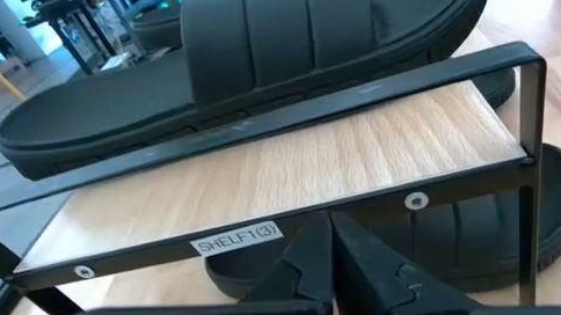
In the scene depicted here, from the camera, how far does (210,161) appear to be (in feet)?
0.48

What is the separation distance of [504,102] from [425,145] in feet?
0.95

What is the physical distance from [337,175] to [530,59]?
60 millimetres

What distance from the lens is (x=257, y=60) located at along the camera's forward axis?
0.12 metres

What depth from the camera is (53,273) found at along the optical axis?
0.455ft

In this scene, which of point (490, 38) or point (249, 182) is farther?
point (490, 38)

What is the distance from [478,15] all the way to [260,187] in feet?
0.34

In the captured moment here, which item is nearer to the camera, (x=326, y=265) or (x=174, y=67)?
(x=326, y=265)

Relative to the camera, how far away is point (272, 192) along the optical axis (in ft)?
0.41

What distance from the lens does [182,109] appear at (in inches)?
5.50

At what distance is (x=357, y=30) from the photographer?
122mm

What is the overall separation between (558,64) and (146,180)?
40.6 cm

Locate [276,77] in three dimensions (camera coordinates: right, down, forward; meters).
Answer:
(-0.001, -0.027, 0.127)

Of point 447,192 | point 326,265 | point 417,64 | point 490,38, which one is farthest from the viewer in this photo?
point 490,38

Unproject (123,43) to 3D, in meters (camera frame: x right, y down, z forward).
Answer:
(-1.526, -1.110, 3.695)

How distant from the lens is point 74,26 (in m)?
3.55

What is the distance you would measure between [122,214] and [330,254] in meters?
0.10

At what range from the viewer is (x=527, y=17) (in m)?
0.45

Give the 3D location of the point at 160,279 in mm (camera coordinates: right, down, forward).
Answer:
(-106, 108, 334)

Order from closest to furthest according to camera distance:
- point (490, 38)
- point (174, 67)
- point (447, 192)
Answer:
point (447, 192), point (174, 67), point (490, 38)

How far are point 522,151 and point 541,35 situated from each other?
41.3cm

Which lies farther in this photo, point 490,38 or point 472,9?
point 490,38

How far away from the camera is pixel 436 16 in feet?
0.43
